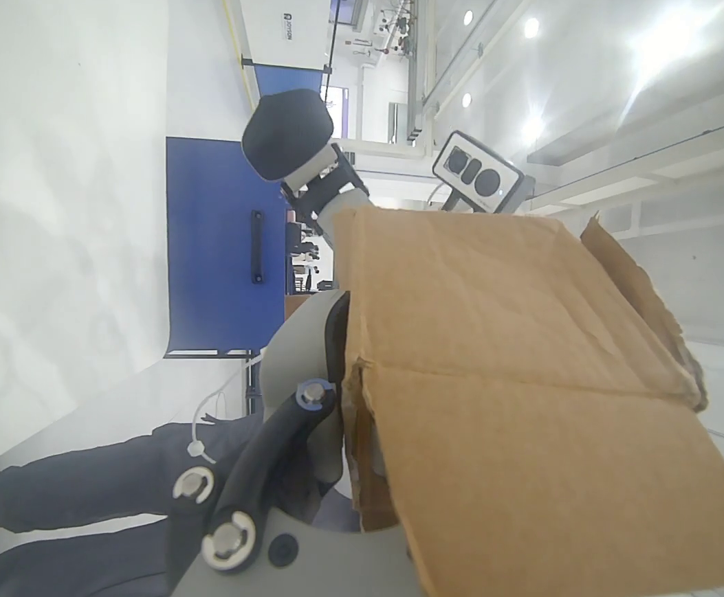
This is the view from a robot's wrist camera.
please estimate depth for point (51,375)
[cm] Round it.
27
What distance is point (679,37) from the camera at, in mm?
3233
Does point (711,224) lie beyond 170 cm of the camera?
yes
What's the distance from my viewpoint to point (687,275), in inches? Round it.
160
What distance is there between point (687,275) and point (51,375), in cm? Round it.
588
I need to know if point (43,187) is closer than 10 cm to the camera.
no
